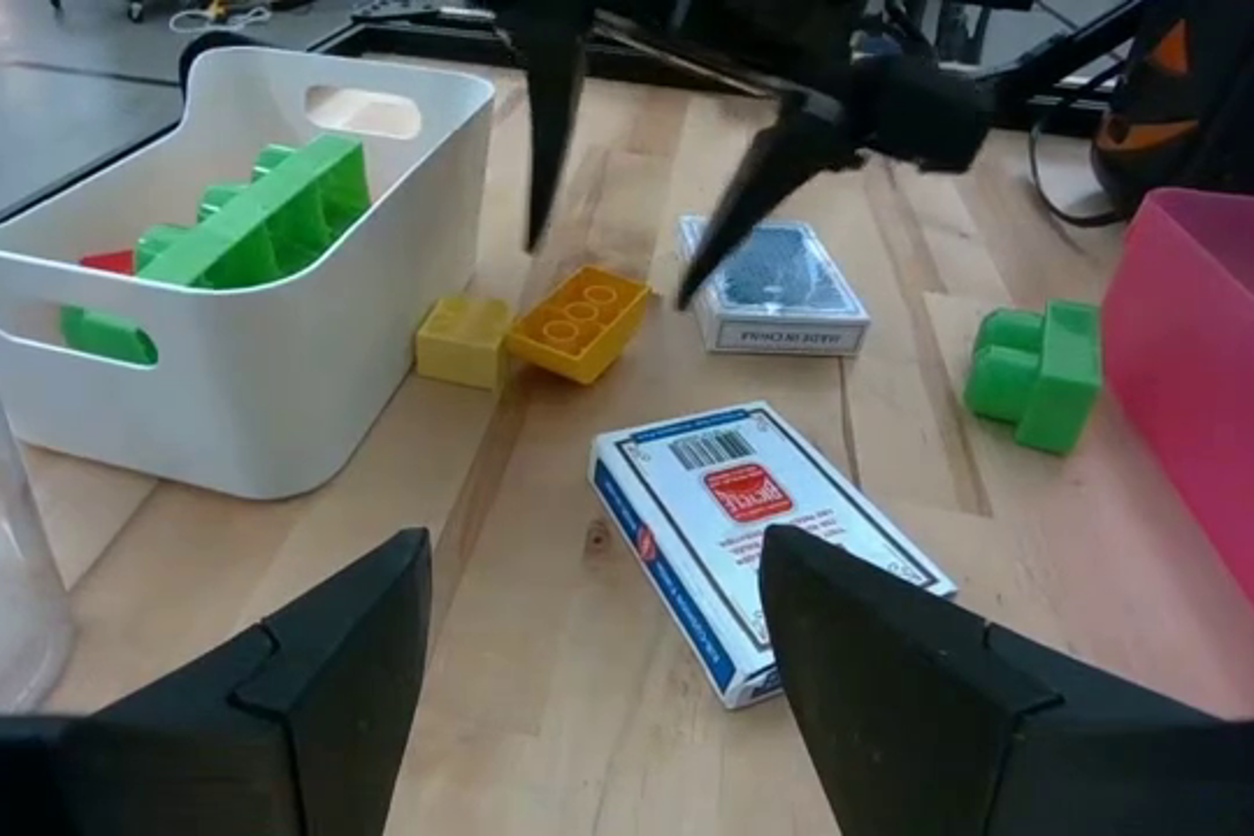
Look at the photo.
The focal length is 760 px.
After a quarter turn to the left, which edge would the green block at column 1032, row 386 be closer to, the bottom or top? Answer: top
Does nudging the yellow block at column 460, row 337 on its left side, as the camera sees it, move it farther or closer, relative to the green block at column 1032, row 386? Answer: closer
